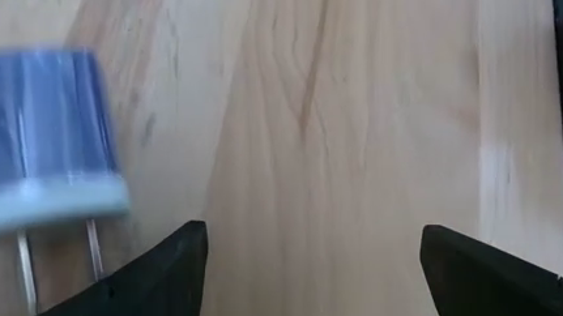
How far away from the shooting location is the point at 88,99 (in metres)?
0.081

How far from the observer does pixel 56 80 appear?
7.9cm

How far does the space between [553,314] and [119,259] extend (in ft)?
0.246

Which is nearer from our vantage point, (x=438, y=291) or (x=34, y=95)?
(x=34, y=95)

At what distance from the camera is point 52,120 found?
77 millimetres

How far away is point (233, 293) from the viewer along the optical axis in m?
0.096

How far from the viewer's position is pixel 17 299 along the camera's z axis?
73mm

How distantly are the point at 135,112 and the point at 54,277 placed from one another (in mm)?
36

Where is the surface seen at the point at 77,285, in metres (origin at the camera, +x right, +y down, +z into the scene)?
(-0.039, 0.024, 0.079)

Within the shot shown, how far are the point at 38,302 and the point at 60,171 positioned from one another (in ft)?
0.080

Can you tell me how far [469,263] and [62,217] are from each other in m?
0.079

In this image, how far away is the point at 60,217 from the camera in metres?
0.076

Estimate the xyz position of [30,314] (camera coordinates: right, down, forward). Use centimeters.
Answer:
(-4.5, 2.8, 7.4)

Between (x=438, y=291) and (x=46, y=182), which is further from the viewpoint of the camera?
(x=438, y=291)

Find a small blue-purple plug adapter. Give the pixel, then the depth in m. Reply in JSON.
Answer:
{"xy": [39, 141], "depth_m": 0.076}

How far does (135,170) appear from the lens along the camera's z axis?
87 mm

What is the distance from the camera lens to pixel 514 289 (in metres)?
0.072
